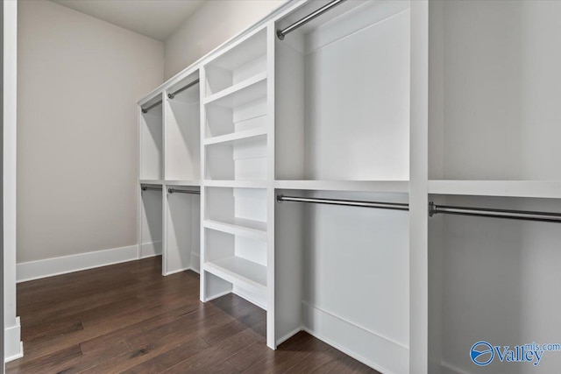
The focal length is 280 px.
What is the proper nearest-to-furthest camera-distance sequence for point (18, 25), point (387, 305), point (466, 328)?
point (466, 328) → point (387, 305) → point (18, 25)

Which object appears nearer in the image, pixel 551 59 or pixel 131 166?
pixel 551 59

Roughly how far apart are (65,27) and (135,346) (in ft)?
10.4

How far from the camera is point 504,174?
1050 millimetres

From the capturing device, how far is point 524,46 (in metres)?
1.01

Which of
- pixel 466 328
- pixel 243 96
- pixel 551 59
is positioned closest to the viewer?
pixel 551 59

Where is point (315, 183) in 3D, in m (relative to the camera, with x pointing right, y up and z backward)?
(0.17, 0.02, -1.39)

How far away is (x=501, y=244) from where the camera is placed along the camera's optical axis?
1.07 m

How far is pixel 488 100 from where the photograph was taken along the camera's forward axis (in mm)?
1087

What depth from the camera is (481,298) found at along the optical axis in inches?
44.2

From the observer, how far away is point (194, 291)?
2354 mm

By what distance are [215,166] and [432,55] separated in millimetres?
1650

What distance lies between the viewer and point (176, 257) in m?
2.84

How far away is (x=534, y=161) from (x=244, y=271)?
1697mm

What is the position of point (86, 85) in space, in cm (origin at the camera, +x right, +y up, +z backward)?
(-209, 109, -296)

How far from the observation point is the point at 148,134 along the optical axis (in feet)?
10.7

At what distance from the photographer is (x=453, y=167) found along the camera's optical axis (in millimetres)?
1166

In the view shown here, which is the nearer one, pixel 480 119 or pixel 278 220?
pixel 480 119

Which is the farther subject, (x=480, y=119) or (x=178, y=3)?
(x=178, y=3)

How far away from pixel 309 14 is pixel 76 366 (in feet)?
7.26

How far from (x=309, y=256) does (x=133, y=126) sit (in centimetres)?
274

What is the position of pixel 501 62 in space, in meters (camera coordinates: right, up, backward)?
(0.85, 0.48, -1.06)

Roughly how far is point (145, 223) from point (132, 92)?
1577mm
